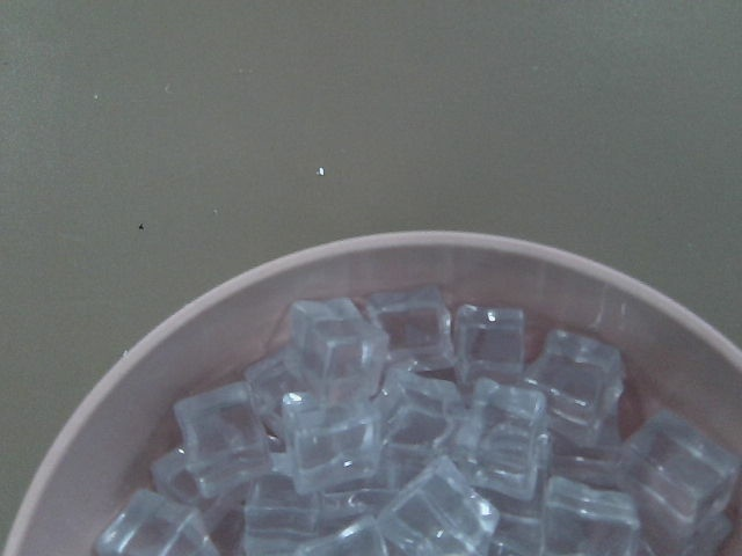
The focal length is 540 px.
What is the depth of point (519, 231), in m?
0.226
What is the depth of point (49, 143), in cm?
24.0
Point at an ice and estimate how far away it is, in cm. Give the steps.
Position in the image: (588, 521)
Opposite edges: (543, 516), (637, 516)
Size in the image = 637 − 543 = 94 px
True size ≈ 2.6 cm
Distance = focal length × true size ÷ size in the image = 540 × 2.6 ÷ 94 = 14.9 cm
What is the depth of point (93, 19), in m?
0.247
